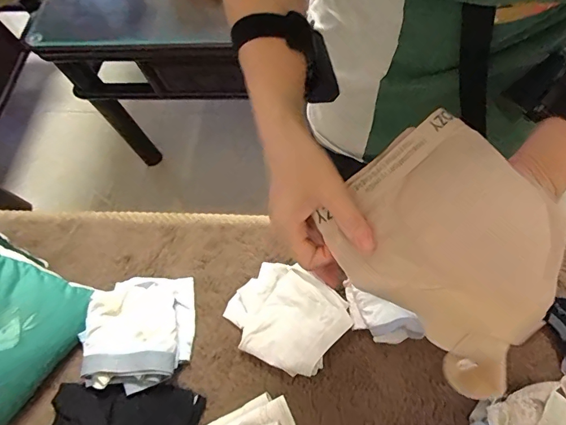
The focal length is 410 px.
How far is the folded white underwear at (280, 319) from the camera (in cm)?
70.0
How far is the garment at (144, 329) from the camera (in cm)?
69.0
